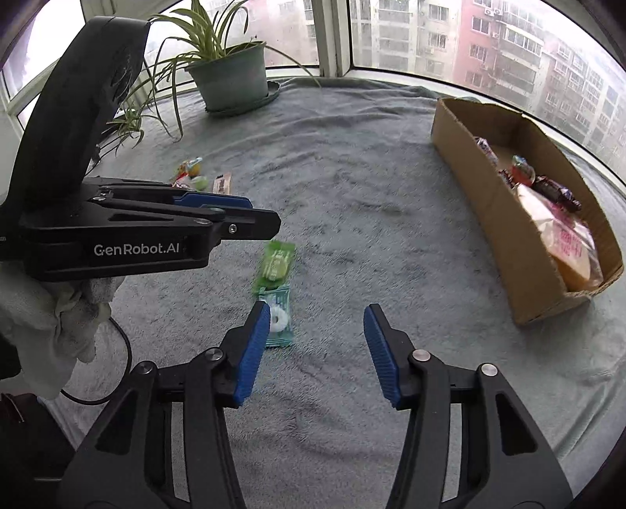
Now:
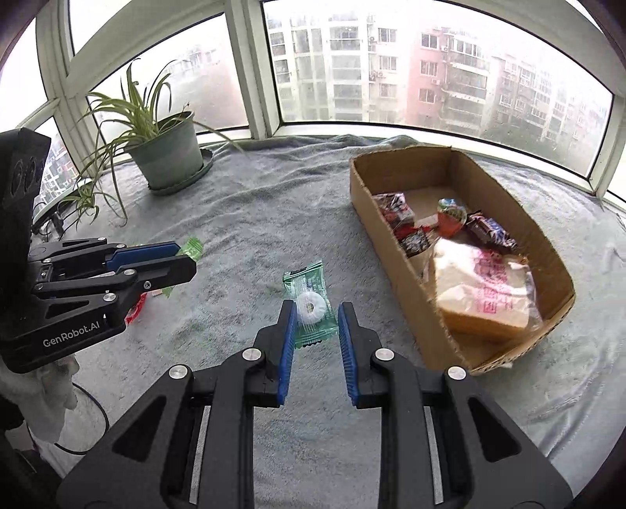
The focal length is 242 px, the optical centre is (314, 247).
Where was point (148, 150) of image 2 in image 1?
[212, 70]
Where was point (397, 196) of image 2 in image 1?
[481, 140]
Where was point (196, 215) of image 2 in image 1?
[265, 133]
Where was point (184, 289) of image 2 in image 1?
[253, 199]
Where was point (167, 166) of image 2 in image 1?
[232, 88]
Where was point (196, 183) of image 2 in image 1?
[262, 109]
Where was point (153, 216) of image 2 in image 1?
[211, 135]
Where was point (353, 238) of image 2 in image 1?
[437, 171]
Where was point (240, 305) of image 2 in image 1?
[323, 216]
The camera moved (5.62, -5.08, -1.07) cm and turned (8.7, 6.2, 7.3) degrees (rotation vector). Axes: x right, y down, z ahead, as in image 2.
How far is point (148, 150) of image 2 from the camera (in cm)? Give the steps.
Same point in image 1: (212, 70)
Lens distortion: too large to triangulate
Estimated depth ≈ 30.2 cm
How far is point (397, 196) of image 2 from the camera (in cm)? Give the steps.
Same point in image 1: (481, 140)
Lens distortion: too large to triangulate
Estimated depth ≈ 23.9 cm
